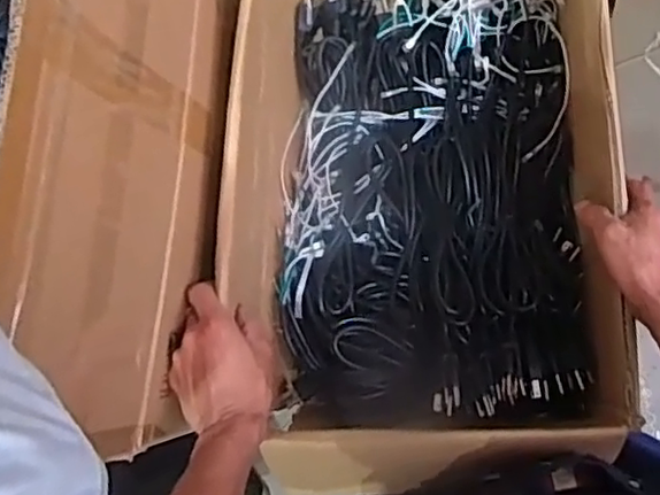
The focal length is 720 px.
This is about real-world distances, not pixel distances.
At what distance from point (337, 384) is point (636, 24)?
3.766 ft

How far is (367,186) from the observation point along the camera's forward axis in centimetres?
85.0

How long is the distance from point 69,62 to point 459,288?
17.66 inches

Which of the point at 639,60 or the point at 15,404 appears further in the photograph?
the point at 639,60

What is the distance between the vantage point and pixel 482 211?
0.792 metres

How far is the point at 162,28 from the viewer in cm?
60.5

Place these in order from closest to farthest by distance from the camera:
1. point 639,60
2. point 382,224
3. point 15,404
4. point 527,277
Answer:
point 15,404
point 527,277
point 382,224
point 639,60

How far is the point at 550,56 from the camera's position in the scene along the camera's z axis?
82.4 cm

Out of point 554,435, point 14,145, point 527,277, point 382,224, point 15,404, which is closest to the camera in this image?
point 15,404

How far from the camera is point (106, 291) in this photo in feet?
1.762

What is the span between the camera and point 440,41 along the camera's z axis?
2.800 ft

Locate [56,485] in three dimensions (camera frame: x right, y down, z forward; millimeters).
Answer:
(-113, 99, 332)

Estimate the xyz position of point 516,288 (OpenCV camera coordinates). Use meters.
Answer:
(0.197, 0.044, 0.746)

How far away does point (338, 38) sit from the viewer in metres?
0.881

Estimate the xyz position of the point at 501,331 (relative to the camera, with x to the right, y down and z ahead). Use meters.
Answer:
(0.181, 0.088, 0.748)

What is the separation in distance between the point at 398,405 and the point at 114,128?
1.409ft

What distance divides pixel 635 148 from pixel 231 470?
130.9cm

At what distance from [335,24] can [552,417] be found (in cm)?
52.7

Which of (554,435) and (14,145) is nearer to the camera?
(14,145)

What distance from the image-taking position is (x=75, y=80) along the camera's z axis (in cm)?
46.9

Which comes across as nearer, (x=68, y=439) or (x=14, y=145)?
(x=68, y=439)

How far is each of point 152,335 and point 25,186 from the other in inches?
9.31

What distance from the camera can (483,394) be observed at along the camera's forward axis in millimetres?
726
